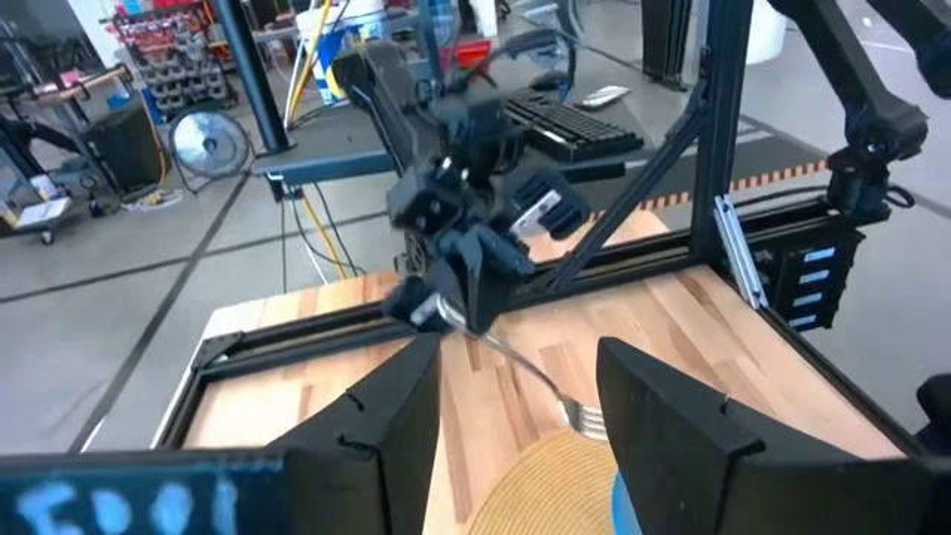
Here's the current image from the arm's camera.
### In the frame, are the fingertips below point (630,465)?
no

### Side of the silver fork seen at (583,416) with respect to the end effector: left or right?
right

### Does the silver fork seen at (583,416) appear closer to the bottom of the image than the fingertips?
yes

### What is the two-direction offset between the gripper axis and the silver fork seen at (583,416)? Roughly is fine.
10 centimetres right, 26 centimetres down

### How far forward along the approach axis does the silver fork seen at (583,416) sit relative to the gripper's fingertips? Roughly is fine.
33 centimetres

